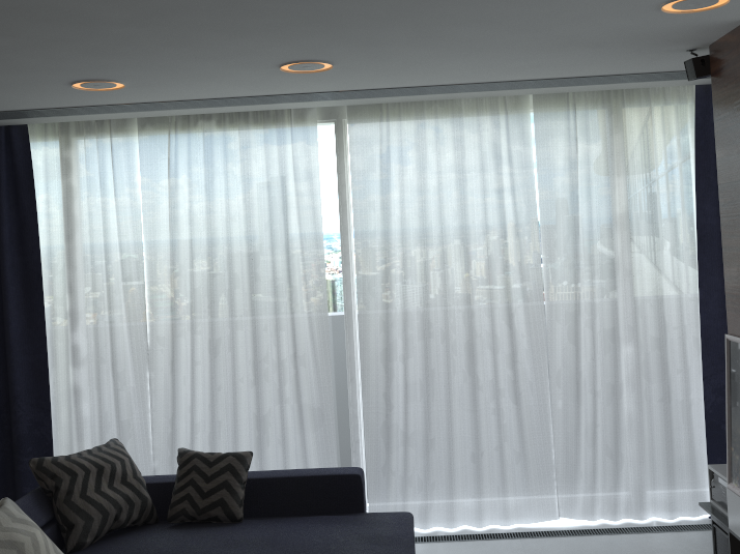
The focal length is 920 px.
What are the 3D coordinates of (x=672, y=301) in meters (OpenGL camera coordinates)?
(1.80, -0.15, -5.46)

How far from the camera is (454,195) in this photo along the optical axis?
547cm

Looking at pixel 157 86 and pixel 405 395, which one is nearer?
pixel 157 86

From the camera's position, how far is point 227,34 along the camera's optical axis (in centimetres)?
353

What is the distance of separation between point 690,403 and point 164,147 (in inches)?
138

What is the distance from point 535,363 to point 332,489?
1.43 metres

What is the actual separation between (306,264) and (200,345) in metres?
0.82

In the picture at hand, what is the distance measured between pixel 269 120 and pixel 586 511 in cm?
300

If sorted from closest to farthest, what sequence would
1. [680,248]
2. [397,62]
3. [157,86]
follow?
1. [397,62]
2. [157,86]
3. [680,248]

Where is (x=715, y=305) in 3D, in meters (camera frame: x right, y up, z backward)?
(2.04, -0.17, -5.42)

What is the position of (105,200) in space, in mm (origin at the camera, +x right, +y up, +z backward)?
(-1608, 467, -5546)

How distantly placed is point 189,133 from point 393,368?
1.89 m

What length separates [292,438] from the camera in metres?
5.62

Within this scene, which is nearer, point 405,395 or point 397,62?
point 397,62

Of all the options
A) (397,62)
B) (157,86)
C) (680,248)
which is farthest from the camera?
(680,248)

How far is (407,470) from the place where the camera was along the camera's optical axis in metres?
5.51

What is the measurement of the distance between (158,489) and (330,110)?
2.42 meters

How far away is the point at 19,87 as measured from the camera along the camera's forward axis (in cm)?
435

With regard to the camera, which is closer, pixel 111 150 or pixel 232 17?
pixel 232 17

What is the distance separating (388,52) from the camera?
13.1 feet

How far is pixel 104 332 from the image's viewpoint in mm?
5635

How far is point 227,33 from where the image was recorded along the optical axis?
3514mm

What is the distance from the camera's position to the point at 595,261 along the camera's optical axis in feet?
17.9
